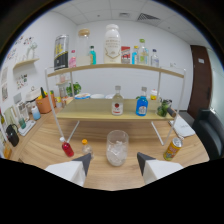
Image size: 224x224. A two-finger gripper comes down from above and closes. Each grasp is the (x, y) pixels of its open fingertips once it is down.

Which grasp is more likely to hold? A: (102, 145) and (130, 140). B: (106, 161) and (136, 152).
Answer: A

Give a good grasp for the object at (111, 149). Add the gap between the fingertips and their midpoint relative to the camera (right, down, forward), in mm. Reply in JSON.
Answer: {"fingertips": [[103, 143], [130, 143]], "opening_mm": 83, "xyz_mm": [16, 94, 253]}

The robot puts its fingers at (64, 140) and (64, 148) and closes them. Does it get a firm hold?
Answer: No

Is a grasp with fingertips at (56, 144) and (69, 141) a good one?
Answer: No

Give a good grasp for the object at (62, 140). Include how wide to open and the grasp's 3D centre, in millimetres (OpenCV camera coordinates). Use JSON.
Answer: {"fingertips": [[60, 143], [69, 145]], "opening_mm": 47, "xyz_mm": [-183, 123, 287]}

